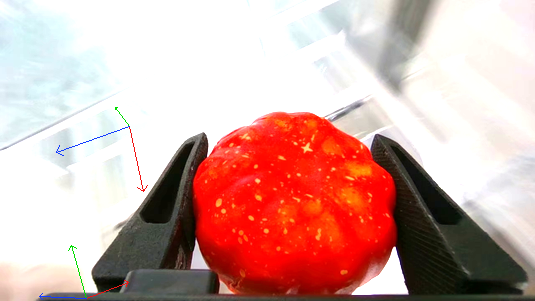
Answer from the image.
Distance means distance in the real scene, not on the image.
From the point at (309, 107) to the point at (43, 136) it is 36 cm.
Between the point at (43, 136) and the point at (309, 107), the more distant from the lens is the point at (309, 107).
